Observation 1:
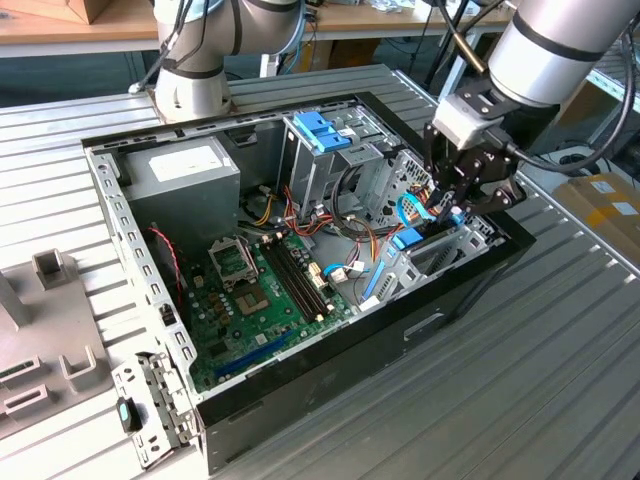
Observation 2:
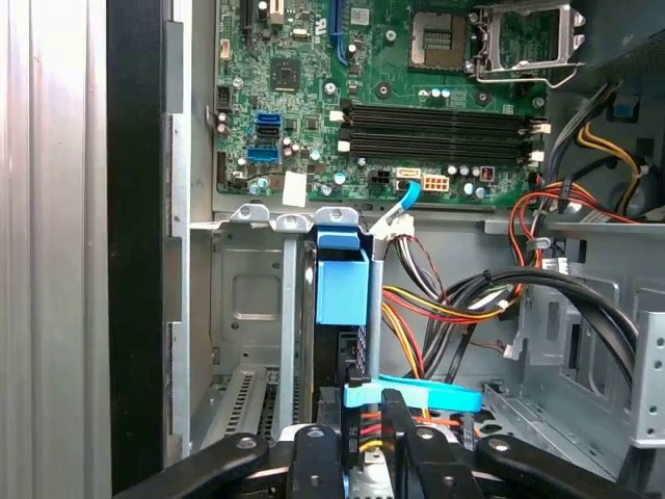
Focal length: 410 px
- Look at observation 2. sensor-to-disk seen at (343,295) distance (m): 0.17
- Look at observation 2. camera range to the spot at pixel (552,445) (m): 0.25
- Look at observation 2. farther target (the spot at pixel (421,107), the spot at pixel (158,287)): spot at pixel (421,107)
